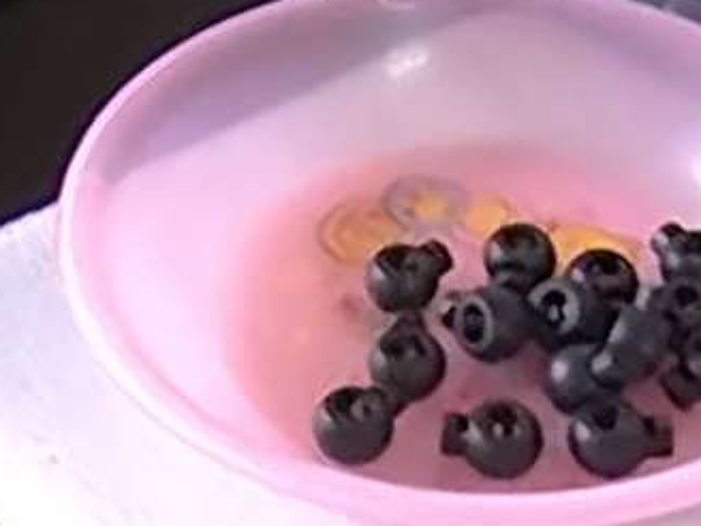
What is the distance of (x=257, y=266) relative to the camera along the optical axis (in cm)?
41.1

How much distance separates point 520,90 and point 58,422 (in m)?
0.156

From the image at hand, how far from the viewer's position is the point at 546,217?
0.437m

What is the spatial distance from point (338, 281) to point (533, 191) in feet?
0.206

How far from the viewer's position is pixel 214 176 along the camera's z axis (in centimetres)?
42.4

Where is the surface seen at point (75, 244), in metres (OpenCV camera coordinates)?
(-0.064, -0.004, 0.379)

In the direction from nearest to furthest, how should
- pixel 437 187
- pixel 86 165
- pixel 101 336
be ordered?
pixel 101 336 → pixel 86 165 → pixel 437 187

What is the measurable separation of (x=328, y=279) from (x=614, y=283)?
7.1 centimetres

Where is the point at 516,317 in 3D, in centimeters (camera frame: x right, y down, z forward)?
(3.9, 1.3, 38.5)

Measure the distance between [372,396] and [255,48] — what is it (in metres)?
0.118

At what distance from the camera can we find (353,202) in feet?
1.429

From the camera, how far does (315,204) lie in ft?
1.418

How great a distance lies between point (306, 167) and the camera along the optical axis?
437mm

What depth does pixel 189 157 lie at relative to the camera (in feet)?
1.382

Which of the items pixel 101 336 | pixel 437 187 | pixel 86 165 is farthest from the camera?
pixel 437 187

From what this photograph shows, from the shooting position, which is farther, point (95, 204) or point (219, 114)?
point (219, 114)

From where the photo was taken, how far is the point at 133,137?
41.4 centimetres

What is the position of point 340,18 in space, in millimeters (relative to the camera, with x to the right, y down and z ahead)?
(-3, -68, 450)

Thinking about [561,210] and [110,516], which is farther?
[561,210]

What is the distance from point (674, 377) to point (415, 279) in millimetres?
66

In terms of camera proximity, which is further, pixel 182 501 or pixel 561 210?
pixel 561 210

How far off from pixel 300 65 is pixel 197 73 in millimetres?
30

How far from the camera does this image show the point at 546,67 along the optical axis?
44.3cm
